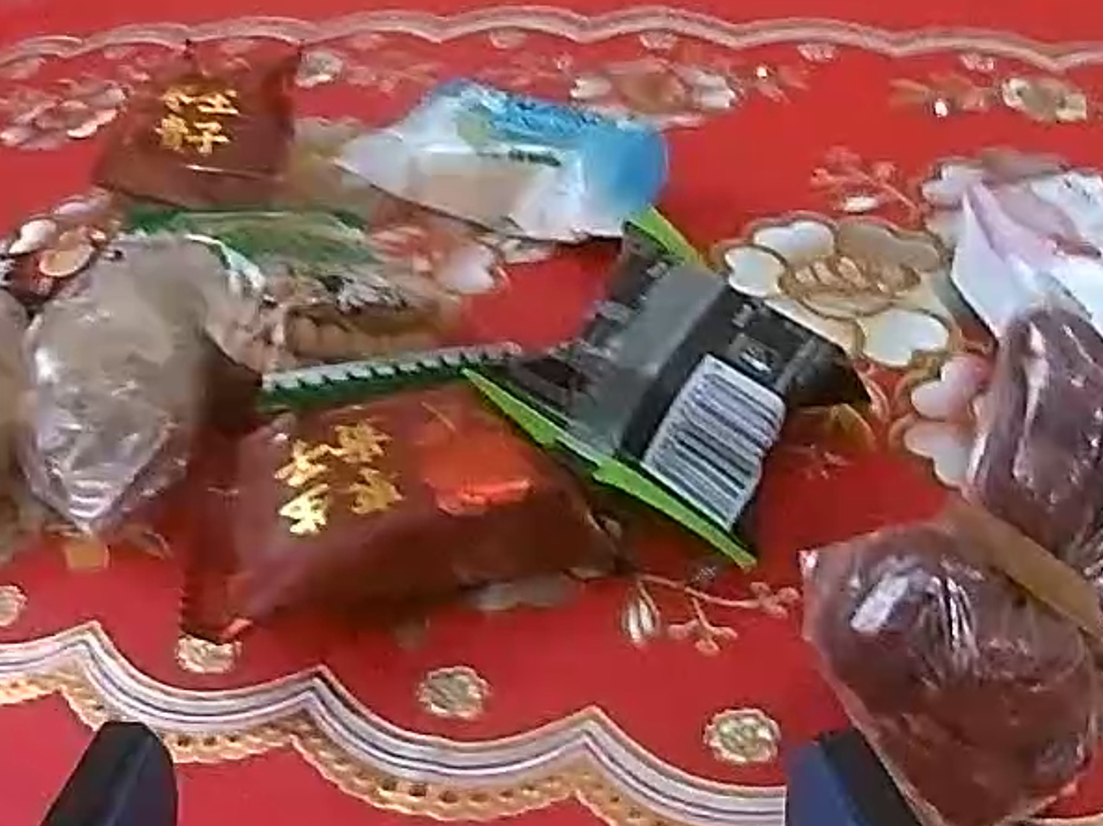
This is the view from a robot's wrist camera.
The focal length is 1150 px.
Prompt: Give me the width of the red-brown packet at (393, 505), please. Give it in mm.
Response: 38 millimeters

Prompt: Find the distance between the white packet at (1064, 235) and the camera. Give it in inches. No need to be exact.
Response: 9 inches or so.

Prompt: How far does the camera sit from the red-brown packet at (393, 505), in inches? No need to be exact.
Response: 8 inches.

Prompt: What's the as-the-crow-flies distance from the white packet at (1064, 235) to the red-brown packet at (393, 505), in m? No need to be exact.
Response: Straight line: 0.15 meters.

